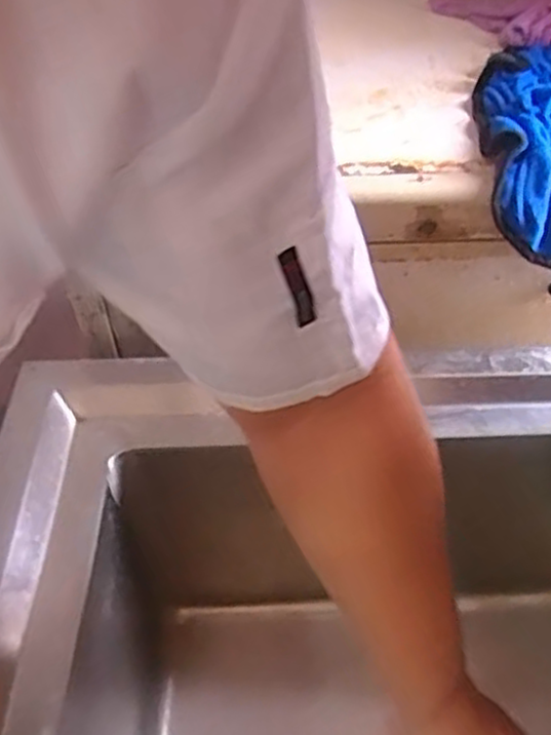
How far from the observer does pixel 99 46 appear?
8.05 inches

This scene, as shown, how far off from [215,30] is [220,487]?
1.960 ft

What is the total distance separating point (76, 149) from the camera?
220mm

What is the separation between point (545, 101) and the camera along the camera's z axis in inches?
24.15

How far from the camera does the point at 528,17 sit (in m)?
0.746

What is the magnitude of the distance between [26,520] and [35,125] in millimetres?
378

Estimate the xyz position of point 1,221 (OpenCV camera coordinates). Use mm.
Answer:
(-78, -42, 233)

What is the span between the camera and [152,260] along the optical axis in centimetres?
29.6

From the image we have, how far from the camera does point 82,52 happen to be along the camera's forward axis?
204 mm

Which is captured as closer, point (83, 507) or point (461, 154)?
point (83, 507)

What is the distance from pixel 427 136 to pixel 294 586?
0.427 meters

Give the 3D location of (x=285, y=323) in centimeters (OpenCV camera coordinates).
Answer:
(0.6, -1.8, 33.2)

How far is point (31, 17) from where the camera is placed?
0.646 ft

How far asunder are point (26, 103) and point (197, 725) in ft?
2.049

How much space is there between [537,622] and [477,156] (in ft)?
1.455

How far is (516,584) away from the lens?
0.729 meters

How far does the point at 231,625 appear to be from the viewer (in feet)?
2.497

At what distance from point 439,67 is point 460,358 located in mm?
302

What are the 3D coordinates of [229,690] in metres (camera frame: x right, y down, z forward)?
(-0.040, 0.300, 0.725)
